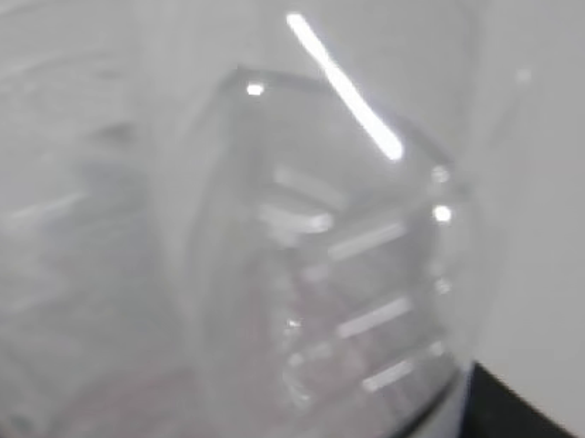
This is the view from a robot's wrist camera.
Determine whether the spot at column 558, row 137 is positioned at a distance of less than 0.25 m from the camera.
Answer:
no
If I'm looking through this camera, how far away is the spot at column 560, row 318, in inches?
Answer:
about 11.7 in
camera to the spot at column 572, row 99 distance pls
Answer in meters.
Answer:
about 0.330 m
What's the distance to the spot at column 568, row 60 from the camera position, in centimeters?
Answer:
about 33.4 cm
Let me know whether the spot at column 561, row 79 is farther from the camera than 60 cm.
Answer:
no
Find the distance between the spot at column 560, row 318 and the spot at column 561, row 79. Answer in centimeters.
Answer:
about 11.1 cm
